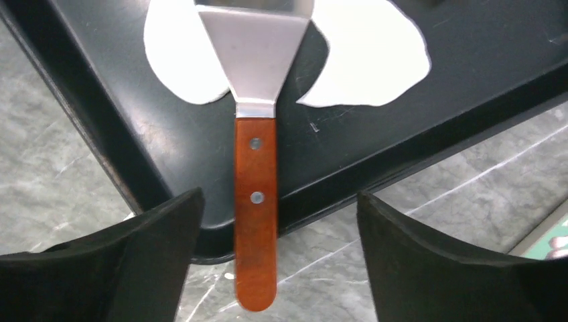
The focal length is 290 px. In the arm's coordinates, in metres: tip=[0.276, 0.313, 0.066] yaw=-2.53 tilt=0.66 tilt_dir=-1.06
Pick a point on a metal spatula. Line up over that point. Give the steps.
Metal spatula: pixel (255, 28)
Spot straight below the gripper: (277, 188)
Offset right in the image ~ -0.011 m
Offset up in the image ~ 0.089 m
Image right, in the arm's axes = (cos(yaw), sin(yaw)) = (cos(-2.53), sin(-2.53)) = (-0.819, -0.574)
Image up, in the arm's axes = (-sin(yaw), cos(yaw)) = (0.574, -0.819)
Move = offset right * image right + offset up * image up = -0.011 * (-0.819, -0.574) + 0.089 * (0.574, -0.819) = (0.060, -0.067) m
Target = tip + move = (0.276, 0.313) + (0.060, -0.067) = (0.336, 0.246) m
Length of the move = sqrt(0.060**2 + (-0.067)**2) = 0.090 m
Already lined up (within 0.02 m)? 0.090 >= 0.02, so no
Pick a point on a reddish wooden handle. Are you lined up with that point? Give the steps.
Reddish wooden handle: pixel (255, 130)
Spot straight below the gripper: (277, 188)
Offset right in the image ~ -0.012 m
Offset up in the image ~ 0.032 m
Image right, in the arm's axes = (cos(yaw), sin(yaw)) = (cos(-2.53), sin(-2.53)) = (-0.819, -0.574)
Image up, in the arm's axes = (-sin(yaw), cos(yaw)) = (0.574, -0.819)
Move = offset right * image right + offset up * image up = -0.012 * (-0.819, -0.574) + 0.032 * (0.574, -0.819) = (0.028, -0.019) m
Target = tip + move = (0.276, 0.313) + (0.028, -0.019) = (0.304, 0.294) m
Length of the move = sqrt(0.028**2 + (-0.019)**2) = 0.034 m
Lined up (within 0.02 m)? 0.034 >= 0.02, so no
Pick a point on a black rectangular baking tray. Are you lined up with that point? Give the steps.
Black rectangular baking tray: pixel (159, 140)
Spot straight below the gripper: (277, 188)
Offset right in the image ~ -0.076 m
Offset up in the image ~ 0.023 m
Image right, in the arm's axes = (cos(yaw), sin(yaw)) = (cos(-2.53), sin(-2.53)) = (-0.819, -0.574)
Image up, in the arm's axes = (-sin(yaw), cos(yaw)) = (0.574, -0.819)
Move = offset right * image right + offset up * image up = -0.076 * (-0.819, -0.574) + 0.023 * (0.574, -0.819) = (0.075, 0.025) m
Target = tip + move = (0.276, 0.313) + (0.075, 0.025) = (0.351, 0.338) m
Length of the move = sqrt(0.075**2 + 0.025**2) = 0.079 m
Lined up (within 0.02 m)? 0.079 >= 0.02, so no
